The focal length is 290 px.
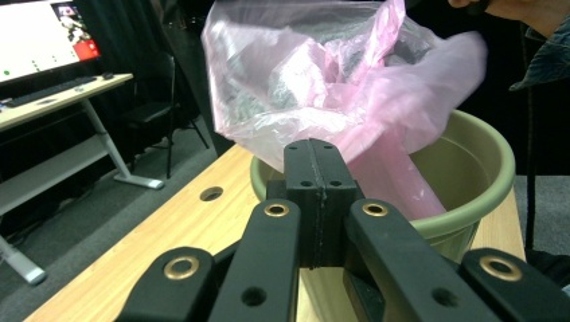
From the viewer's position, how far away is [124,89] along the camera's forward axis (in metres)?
2.26

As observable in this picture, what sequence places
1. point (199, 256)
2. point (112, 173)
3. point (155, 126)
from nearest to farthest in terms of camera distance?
point (199, 256) < point (112, 173) < point (155, 126)

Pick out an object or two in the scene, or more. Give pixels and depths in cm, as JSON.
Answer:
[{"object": "monitor", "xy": [42, 35], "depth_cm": 166.5}]

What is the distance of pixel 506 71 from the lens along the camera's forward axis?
1020 mm

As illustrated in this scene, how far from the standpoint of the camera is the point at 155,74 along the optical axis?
6.984 ft

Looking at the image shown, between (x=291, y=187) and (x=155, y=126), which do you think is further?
(x=155, y=126)

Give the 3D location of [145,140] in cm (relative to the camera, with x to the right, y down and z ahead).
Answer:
(-116.3, -17.7, 243.0)

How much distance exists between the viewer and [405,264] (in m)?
0.06

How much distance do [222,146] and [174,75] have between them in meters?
0.67

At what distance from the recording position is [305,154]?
0.10 metres

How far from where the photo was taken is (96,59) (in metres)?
2.11

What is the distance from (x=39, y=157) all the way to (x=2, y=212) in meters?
0.41

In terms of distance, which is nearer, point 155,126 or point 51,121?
point 51,121

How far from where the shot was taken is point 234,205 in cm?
55.6

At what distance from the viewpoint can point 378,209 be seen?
0.07 m

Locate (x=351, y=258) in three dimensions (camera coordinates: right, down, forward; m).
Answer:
(0.017, 0.026, 0.077)

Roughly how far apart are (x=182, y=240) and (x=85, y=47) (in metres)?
1.95

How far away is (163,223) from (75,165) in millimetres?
1722
